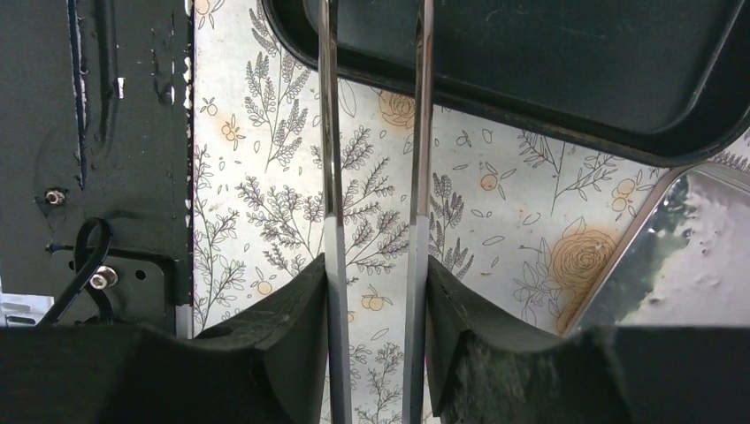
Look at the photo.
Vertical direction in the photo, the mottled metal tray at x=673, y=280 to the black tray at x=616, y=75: up.
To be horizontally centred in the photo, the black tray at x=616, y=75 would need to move left.
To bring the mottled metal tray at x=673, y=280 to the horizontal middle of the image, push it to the left.
